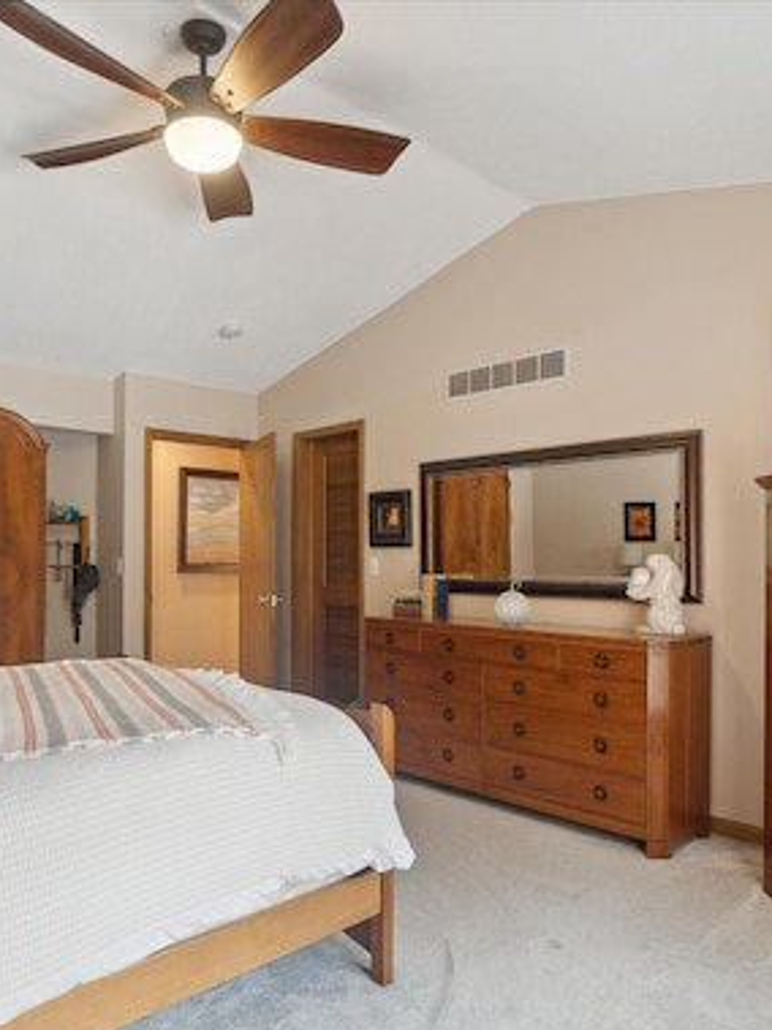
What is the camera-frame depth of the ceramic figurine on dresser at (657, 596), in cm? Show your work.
Edge pixels: (656, 552), (657, 635)
Actual size parallel to the image plane ≈ 35.4 cm
Size in pixels = √((657 − 656)² + (635 − 552)²) = 83 px
Focal length ≈ 740 px
Distance from the camera = focal length × actual size ÷ size in pixels = 740 × 35.4 ÷ 83 = 315.6 cm
